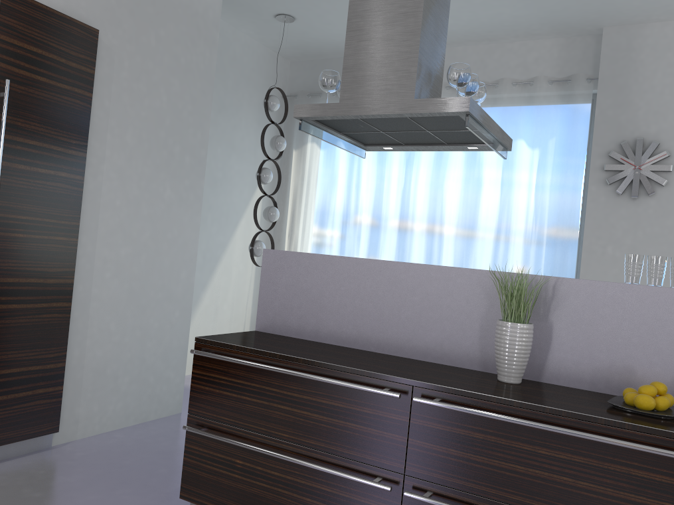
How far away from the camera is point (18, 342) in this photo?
3.21 meters

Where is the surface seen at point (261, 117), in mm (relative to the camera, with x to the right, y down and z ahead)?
(-823, -1486, 6464)

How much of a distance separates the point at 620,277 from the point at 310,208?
3.19 m

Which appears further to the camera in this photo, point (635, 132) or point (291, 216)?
point (291, 216)

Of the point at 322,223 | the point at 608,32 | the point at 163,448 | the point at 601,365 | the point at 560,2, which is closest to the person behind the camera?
the point at 601,365

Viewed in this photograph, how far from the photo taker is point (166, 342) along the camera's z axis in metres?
4.28

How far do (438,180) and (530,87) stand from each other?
3.93 ft

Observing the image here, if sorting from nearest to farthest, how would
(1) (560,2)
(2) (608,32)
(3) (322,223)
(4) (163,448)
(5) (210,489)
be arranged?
(5) (210,489) → (4) (163,448) → (1) (560,2) → (2) (608,32) → (3) (322,223)

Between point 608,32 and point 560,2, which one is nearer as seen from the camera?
point 560,2

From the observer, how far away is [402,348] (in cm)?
278

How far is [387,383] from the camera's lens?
229 centimetres

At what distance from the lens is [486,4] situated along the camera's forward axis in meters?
4.90

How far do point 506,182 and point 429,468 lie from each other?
3.82 metres

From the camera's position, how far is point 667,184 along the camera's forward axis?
189 inches

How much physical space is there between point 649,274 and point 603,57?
3456mm

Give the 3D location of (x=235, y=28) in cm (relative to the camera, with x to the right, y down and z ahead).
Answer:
(-103, -226, 596)

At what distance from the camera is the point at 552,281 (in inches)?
97.2

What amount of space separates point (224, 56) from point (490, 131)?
3.60 meters

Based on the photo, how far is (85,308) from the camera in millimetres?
3649

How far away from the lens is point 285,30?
591 cm

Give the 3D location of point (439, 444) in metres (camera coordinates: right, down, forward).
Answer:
(0.38, 0.71, 2.18)

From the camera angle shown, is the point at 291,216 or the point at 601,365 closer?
the point at 601,365

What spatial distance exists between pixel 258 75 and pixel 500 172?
9.10 feet
